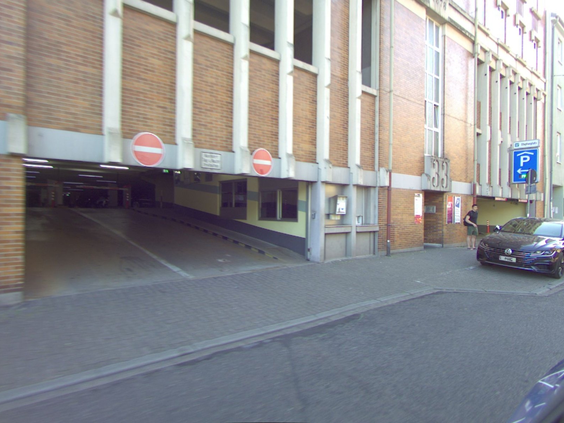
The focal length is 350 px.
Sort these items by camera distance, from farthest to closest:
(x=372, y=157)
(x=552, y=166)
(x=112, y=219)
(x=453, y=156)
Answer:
(x=552, y=166) → (x=453, y=156) → (x=112, y=219) → (x=372, y=157)

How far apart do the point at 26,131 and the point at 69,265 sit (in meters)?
3.14

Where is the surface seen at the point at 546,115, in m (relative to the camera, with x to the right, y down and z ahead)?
(16.01, -5.62, 21.82)

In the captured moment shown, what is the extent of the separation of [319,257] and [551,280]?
551cm

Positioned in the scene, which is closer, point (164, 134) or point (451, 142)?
point (164, 134)

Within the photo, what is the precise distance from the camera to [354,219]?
10.1 meters

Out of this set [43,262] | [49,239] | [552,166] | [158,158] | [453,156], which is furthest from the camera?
[552,166]

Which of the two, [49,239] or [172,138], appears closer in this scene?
[172,138]

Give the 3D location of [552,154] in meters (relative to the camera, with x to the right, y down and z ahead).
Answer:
(16.63, -3.36, 22.19)

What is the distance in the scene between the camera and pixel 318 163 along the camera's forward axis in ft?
30.0

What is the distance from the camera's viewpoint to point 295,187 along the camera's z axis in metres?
10.3

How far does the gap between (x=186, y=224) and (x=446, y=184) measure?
9939 mm

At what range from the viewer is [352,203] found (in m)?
10.1

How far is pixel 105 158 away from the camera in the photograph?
227 inches

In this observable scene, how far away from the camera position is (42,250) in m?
8.03

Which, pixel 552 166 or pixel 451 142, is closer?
pixel 451 142

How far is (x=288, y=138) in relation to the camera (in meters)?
8.22

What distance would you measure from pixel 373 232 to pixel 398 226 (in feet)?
3.79

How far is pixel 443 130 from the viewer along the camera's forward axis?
44.9ft

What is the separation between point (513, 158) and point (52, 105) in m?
20.6

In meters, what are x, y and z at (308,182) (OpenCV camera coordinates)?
(0.73, -0.77, 9.50)

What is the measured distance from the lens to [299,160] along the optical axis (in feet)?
28.6

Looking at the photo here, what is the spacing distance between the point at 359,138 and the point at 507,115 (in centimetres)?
1221
